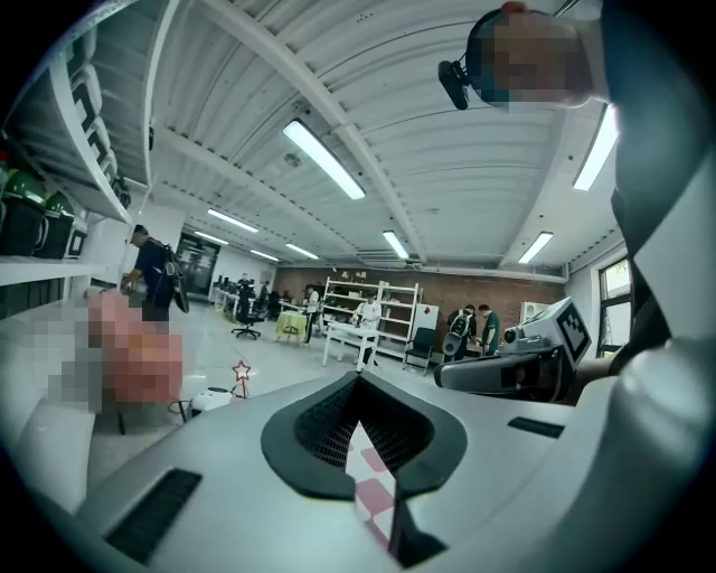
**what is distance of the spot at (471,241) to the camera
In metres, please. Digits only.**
3.076

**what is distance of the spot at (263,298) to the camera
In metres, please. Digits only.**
5.553

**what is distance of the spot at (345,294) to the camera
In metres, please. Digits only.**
5.167

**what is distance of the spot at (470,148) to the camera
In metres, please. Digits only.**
1.255

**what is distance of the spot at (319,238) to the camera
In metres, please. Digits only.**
4.695

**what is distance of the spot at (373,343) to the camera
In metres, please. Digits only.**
2.974

